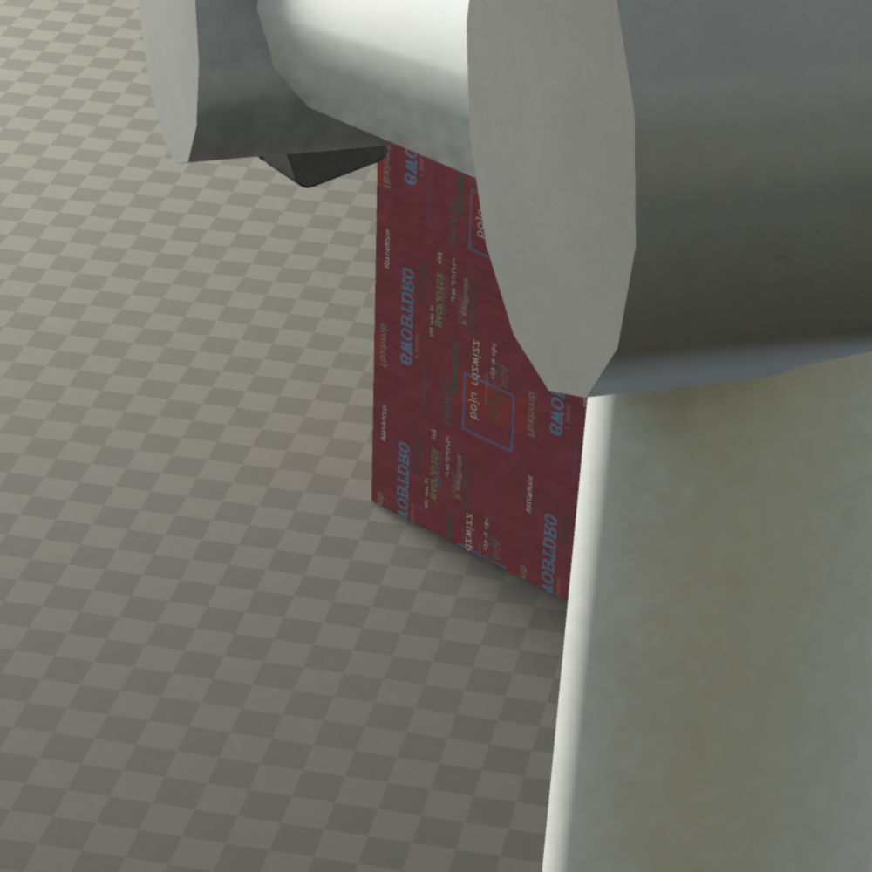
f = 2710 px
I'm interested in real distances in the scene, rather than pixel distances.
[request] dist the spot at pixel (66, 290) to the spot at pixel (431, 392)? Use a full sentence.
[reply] The estimated distance from the spot at pixel (431, 392) to the spot at pixel (66, 290) is 27.2 cm.
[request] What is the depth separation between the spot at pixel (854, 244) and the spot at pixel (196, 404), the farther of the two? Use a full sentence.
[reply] Relative to the camera, the spot at pixel (196, 404) is deeper than the spot at pixel (854, 244) by 76.0 cm.
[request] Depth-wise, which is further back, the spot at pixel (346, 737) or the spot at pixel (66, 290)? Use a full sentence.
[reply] Between the spot at pixel (66, 290) and the spot at pixel (346, 737), the one that lies farther from the camera is the spot at pixel (66, 290).
